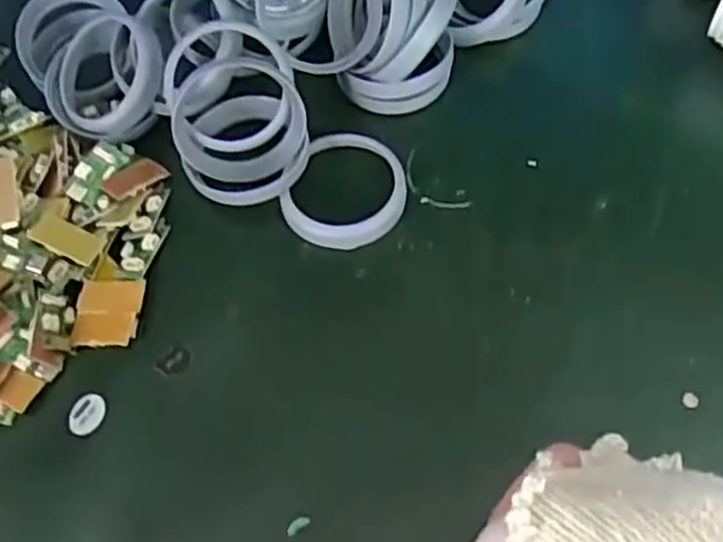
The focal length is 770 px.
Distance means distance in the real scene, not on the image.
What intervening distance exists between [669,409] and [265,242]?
18.5 centimetres

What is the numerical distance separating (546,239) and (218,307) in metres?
0.149

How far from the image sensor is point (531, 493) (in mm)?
186

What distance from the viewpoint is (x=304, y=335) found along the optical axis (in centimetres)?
32.8

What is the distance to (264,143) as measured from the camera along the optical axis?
0.368 meters

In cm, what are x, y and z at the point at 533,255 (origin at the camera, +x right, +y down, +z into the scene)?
(7.7, -0.7, 34.2)

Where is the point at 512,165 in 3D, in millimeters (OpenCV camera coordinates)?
(72, -50, 368)

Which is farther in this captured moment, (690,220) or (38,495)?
(690,220)

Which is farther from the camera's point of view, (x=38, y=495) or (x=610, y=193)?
(x=610, y=193)

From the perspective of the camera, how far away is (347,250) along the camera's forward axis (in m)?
0.349

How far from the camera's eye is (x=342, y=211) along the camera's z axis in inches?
14.00

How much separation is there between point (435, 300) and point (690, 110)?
16.5 cm

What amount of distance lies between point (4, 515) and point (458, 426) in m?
0.182

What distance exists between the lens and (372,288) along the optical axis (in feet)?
1.115

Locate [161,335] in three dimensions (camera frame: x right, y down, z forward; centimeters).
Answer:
(-8.5, 2.7, 32.4)

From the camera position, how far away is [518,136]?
14.82 inches

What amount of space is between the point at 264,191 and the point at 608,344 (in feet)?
0.552

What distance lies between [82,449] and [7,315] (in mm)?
67

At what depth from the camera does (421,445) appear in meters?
0.310

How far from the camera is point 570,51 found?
40.3 cm

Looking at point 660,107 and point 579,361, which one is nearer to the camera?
point 579,361
